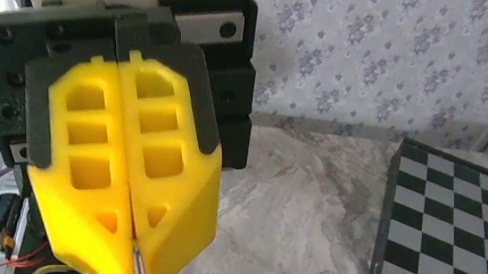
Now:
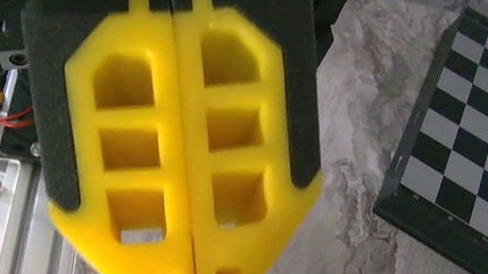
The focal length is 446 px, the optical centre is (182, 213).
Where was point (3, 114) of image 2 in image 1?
[14, 257]
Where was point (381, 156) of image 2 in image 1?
[359, 265]
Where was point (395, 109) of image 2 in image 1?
[363, 224]
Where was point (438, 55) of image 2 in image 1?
[390, 176]
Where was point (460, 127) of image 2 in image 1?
[422, 233]
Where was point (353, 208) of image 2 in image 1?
out of view
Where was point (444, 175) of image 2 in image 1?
out of view
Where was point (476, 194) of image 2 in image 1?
out of view
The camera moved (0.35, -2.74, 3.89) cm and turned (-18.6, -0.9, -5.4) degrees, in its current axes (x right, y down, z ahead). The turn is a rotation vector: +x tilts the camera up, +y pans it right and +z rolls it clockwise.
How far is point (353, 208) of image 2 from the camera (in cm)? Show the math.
Match in image 1: out of view, so can't triangulate
Depth ≈ 46.5 cm
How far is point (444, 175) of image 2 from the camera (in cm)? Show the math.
Match in image 1: out of view, so can't triangulate
Depth ≈ 45.7 cm
